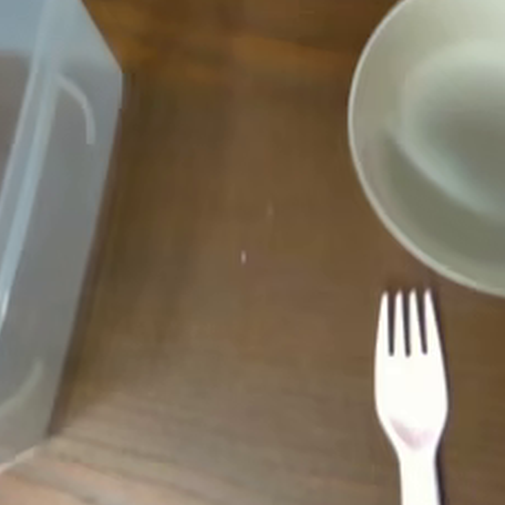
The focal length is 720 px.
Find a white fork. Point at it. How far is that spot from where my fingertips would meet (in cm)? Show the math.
Where the fingertips would meet: pixel (255, 413), depth ≈ 9.5 cm
White fork: pixel (413, 404), depth ≈ 26.2 cm
Forward = object depth - fingertip depth = 26.2 - 9.5 = 16.7 cm
Right of the fingertips ≈ 5.7 cm
Down from the fingertips ≈ 5.8 cm
Straight-line distance = √(forward² + right² + down²) = √(16.7² + 5.7² + 5.8²) = 18.6 cm
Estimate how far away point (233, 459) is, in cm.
26.8
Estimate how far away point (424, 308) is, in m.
0.27
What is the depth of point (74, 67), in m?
0.25
